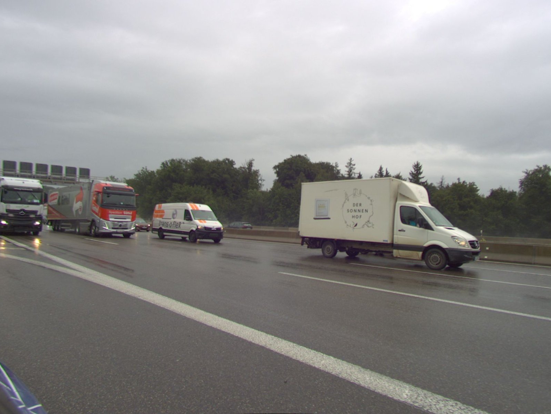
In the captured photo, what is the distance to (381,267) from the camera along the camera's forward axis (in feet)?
36.9

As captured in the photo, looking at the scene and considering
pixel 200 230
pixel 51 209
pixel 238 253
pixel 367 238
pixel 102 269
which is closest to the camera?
pixel 367 238

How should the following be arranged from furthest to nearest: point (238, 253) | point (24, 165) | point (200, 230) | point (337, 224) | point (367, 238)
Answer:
point (24, 165) > point (200, 230) > point (238, 253) > point (337, 224) > point (367, 238)

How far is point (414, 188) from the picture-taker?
1311 cm

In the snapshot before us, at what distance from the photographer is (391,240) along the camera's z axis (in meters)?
12.2

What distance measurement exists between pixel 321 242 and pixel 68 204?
23.8m

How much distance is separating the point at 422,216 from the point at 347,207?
283 cm

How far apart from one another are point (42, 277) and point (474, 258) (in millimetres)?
12529

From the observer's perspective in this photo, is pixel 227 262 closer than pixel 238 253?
Yes

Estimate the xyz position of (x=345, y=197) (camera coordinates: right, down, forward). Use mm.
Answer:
(2771, -382, 13557)

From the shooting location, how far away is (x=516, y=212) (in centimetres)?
7886

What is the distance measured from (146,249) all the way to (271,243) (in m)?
11.5

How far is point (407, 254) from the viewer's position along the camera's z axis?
464 inches

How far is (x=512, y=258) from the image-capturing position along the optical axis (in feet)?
49.8

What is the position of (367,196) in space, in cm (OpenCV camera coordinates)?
(348, -38, 1286)

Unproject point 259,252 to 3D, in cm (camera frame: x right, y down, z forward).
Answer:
(-72, 205, 1619)

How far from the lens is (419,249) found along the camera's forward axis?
462 inches

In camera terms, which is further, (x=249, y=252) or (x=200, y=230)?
(x=200, y=230)

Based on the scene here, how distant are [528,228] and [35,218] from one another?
91.8m

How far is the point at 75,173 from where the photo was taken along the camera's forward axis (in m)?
55.3

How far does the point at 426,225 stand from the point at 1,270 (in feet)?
40.6

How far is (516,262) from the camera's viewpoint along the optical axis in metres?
15.0

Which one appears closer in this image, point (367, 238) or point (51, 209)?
point (367, 238)
